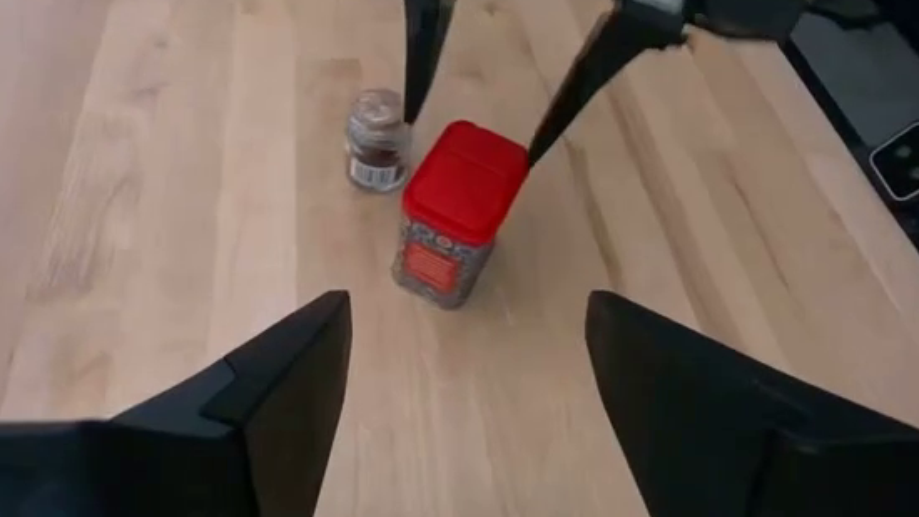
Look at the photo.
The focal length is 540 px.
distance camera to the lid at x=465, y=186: 255 mm
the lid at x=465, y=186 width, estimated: 45 mm
